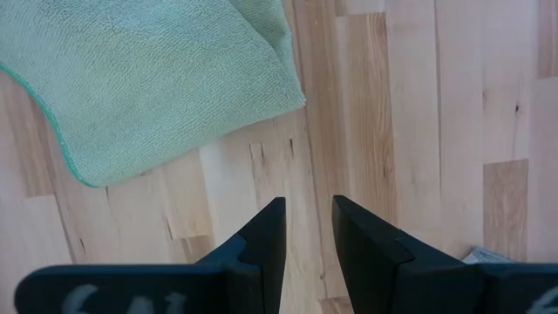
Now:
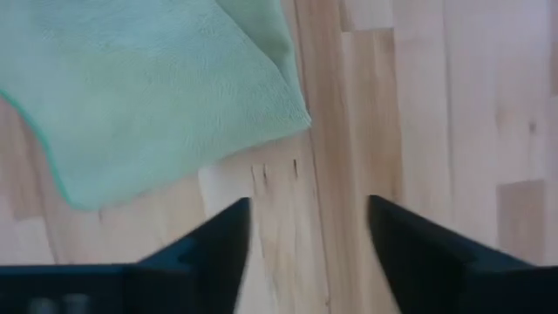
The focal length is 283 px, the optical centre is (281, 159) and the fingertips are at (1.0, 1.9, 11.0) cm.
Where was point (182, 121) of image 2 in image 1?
[183, 102]
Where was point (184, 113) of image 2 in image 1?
[185, 94]
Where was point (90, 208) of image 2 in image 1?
[98, 185]
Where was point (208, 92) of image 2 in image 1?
[208, 73]
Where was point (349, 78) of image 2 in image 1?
[343, 60]
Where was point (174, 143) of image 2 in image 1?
[176, 123]
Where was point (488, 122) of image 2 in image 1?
[475, 104]
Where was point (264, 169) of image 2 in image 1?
[262, 148]
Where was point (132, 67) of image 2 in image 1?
[136, 49]
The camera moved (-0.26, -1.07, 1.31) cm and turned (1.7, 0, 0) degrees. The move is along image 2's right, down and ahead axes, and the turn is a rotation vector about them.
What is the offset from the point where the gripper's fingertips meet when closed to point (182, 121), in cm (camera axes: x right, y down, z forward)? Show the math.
Match in image 1: (183, 102)
Lens distortion: small, but the point shifts too little to triangulate reliably
Depth ≈ 21.6 cm
Right of the camera = (x - centre x) · depth / focal length = (182 - 281) · 21.6 / 283 = -7.6 cm
Down from the camera = (y - centre y) · depth / focal length = (121 - 159) · 21.6 / 283 = -2.9 cm
From the fingertips = (right, down, depth) - fingertips = (-7.6, -2.9, 21.6) - (1.0, 1.9, 11.0) = (-8.6, -4.8, 10.6) cm
Between the fingers? no
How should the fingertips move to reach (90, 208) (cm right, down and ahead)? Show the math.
Match in image 1: (98, 185)
Lens distortion: small
Without the rotation = (98, 185) rotated by (-1.7, 0, 0) degrees = (97, 193)
Shift in y = 193 - 208 = -15 px
Pixels from centre = 193 - 159 = 34 px
Depth = (focal length · move down - pixels from centre · move ahead) / shift = (283 · (-1.07) - 34 · 1.31) / (-15) = (-302.81 - 44.54) / (-15) = -347.35 / (-15) = 23.2 cm
Right of the camera ≈ -15.9 cm
Down from the camera ≈ 4.0 cm
From the fingertips = (right, down, depth) - fingertips = (-15.9, 4.0, 23.2) - (1.0, 1.9, 11.0) = (-16.9, 2.1, 12.2) cm
Between the fingers? no
